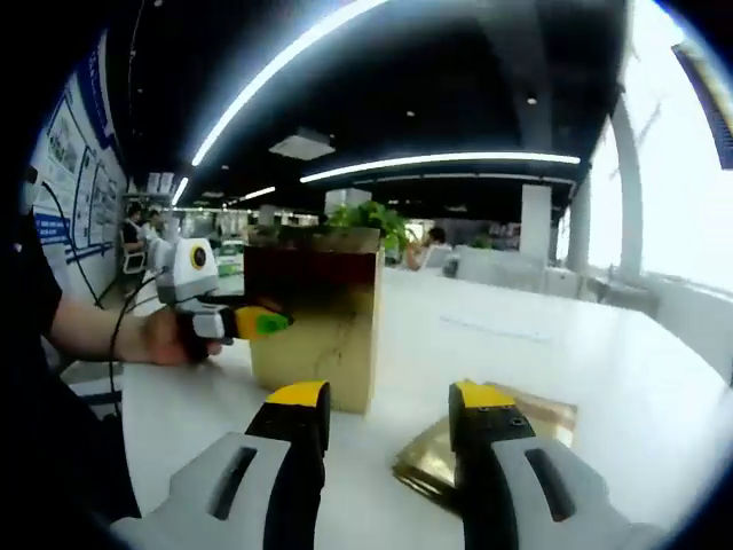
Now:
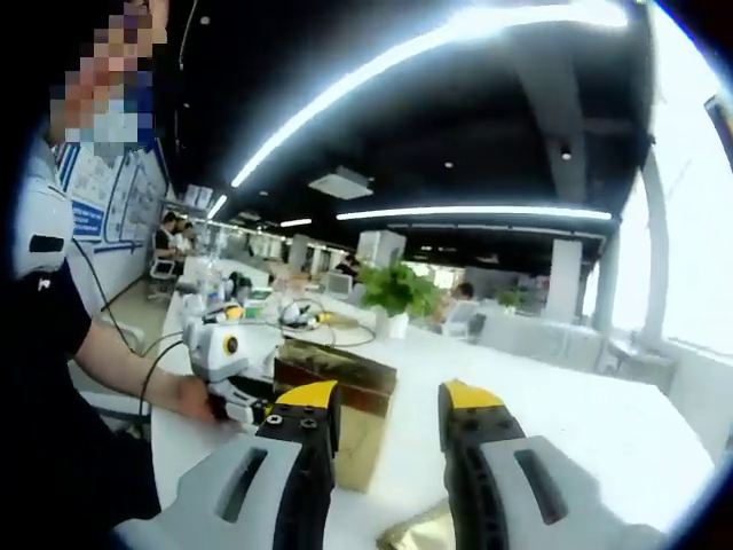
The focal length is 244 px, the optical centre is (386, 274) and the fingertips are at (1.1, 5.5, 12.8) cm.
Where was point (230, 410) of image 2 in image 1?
[199, 325]
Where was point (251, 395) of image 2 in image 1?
[220, 304]
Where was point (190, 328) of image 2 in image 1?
[154, 250]
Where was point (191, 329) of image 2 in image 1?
[156, 250]
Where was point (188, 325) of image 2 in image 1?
[152, 249]
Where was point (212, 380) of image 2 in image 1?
[179, 299]
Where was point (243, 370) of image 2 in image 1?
[212, 290]
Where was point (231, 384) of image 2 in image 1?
[200, 302]
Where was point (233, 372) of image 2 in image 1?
[201, 291]
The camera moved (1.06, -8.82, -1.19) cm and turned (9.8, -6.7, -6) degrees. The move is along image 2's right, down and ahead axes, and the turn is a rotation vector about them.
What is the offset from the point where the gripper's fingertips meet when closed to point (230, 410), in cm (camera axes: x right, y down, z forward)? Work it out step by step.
Same point in image 1: (199, 325)
Lens distortion: too large to triangulate
Depth ≈ 19.6 cm
Right of the camera ≈ -17.1 cm
Down from the camera ≈ 15.0 cm
Offset = (right, down, depth) - fingertips = (-17.1, 15.0, 19.6) - (1.1, 5.5, 12.8) = (-18.2, 9.5, 6.8) cm
Between the fingers? no
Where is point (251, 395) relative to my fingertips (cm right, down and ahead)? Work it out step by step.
Same point in image 1: (220, 304)
Lens distortion: too large to triangulate
Depth ≈ 24.6 cm
Right of the camera ≈ -17.1 cm
Down from the camera ≈ 15.4 cm
Offset = (right, down, depth) - fingertips = (-17.1, 15.4, 24.6) - (1.1, 5.5, 12.8) = (-18.2, 9.9, 11.8) cm
Between the fingers? no
